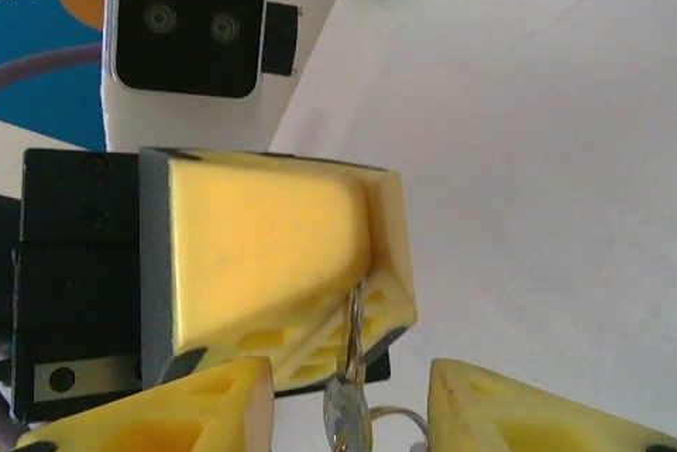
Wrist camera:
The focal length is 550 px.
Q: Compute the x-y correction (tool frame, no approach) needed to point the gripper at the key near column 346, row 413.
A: 1 mm to the left, 9 mm down
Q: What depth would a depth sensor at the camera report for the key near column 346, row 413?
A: 100 mm
